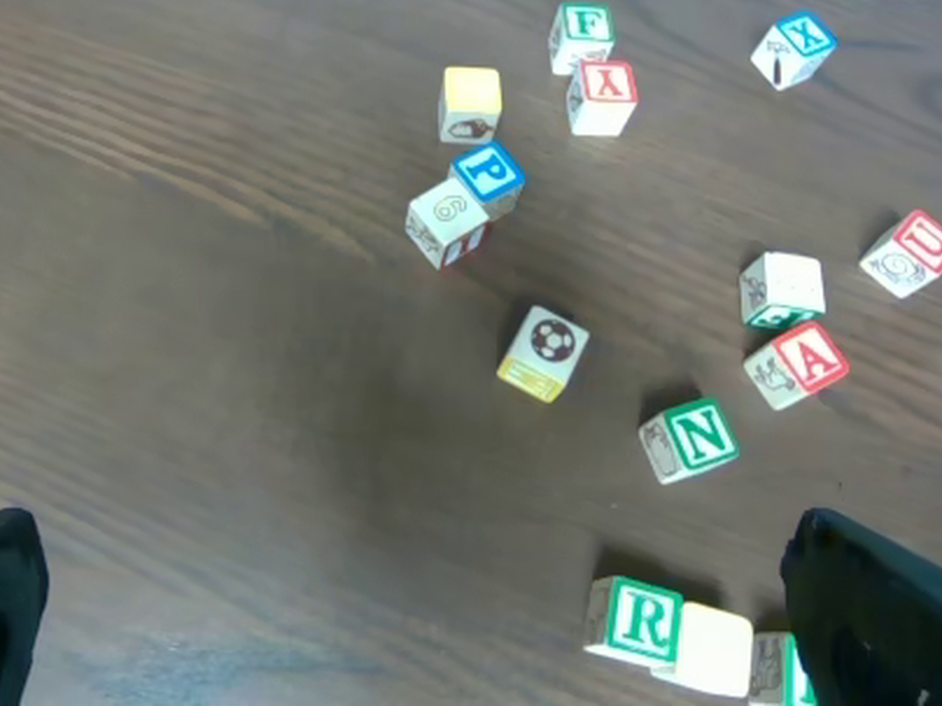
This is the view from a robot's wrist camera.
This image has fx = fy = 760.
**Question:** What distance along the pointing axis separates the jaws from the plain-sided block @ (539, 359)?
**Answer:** 23.0 centimeters

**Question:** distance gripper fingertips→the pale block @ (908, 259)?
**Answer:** 40.9 centimeters

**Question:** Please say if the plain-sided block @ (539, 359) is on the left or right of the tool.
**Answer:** Right

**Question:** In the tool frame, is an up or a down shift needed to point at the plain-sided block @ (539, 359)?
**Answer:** Down

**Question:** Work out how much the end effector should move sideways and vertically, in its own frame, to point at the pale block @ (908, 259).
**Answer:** 26.6 centimeters right / 9.1 centimeters down

